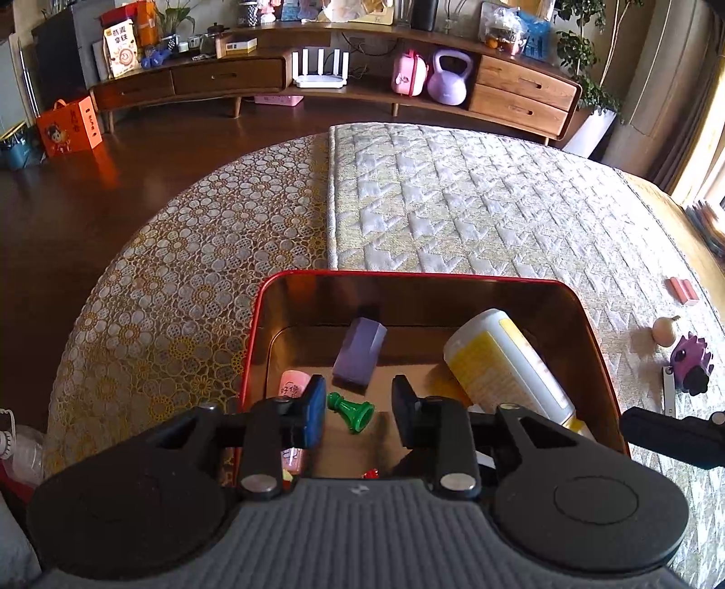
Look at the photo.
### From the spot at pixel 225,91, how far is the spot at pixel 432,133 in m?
1.386 meters

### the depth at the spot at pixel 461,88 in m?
1.238 meters

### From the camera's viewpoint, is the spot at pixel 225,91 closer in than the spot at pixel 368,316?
No

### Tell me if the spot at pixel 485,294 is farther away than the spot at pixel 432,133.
No

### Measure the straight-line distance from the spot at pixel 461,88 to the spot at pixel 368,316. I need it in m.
1.478 meters

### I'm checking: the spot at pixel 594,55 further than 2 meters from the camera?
No

